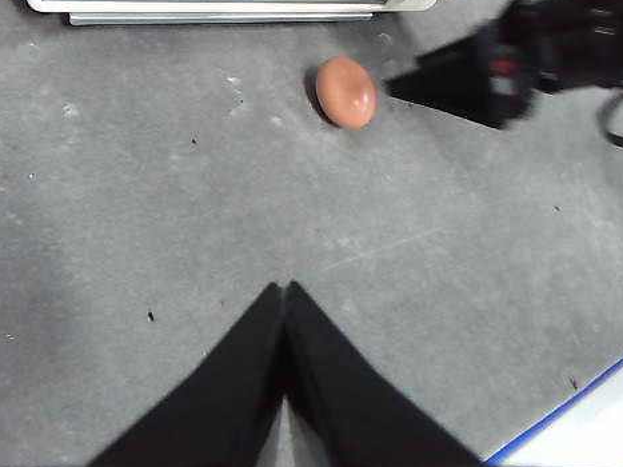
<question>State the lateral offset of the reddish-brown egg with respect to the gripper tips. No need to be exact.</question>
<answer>Around 2 in right.</answer>
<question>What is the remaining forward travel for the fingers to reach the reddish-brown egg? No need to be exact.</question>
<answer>14 in more.</answer>
